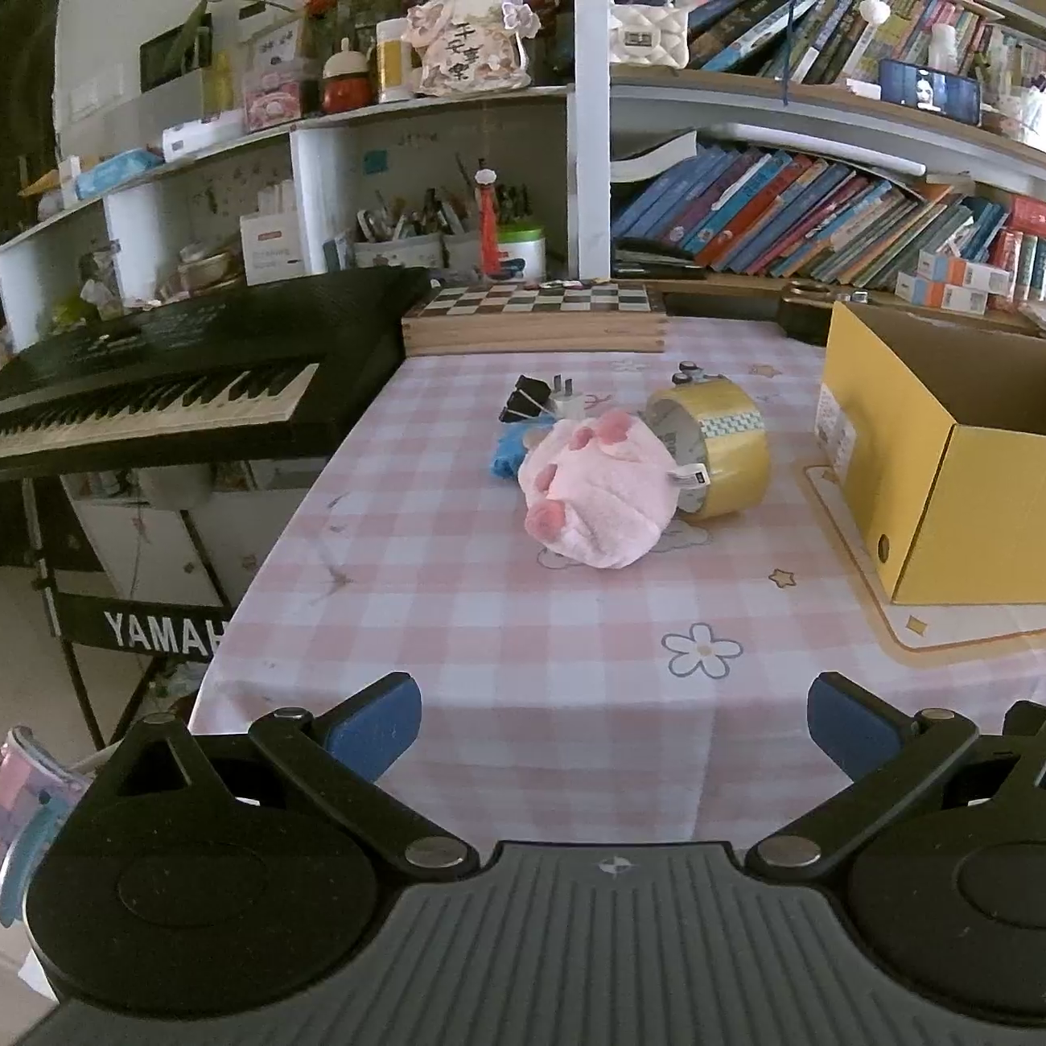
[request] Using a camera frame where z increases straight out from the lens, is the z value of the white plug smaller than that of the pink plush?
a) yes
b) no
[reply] b)
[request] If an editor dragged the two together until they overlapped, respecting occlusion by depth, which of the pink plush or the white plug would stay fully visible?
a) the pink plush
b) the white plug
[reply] a)
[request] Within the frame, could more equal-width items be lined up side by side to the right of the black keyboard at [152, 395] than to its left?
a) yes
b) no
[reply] a)
